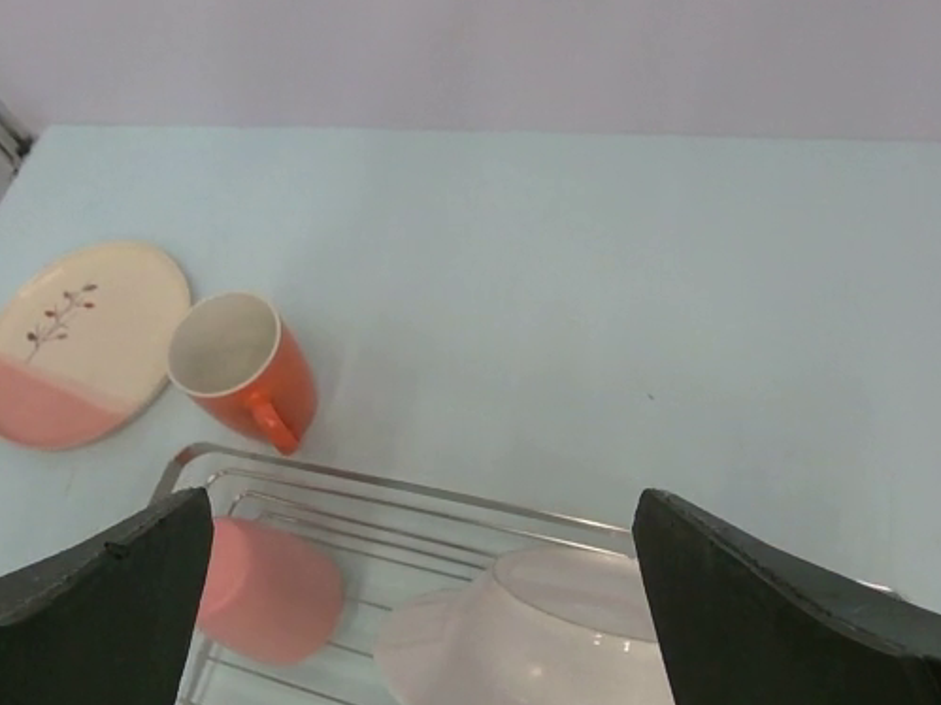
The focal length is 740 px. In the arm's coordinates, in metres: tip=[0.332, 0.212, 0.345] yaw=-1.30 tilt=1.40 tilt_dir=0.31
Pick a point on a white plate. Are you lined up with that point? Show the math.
White plate: at (570, 681)
Going straight down, the gripper lands at: (521, 659)
Offset right in the picture ≈ 0.017 m
Offset up in the picture ≈ -0.009 m
Picture right, in the arm's axes = (cos(yaw), sin(yaw)) = (cos(-1.30), sin(-1.30)) = (0.267, -0.964)
Picture up, in the arm's axes = (-sin(yaw), cos(yaw)) = (0.964, 0.267)
Move = offset right × picture right + offset up × picture up = 0.017 × (0.267, -0.964) + (-0.009) × (0.964, 0.267) = (-0.004, -0.019) m
Target = tip + move = (0.332, 0.212) + (-0.004, -0.019) = (0.328, 0.193) m
Distance to move = √((-0.004)² + (-0.019)²) = 0.019 m
Lined up (within 0.02 m)? 0.019 < 0.02, so yes
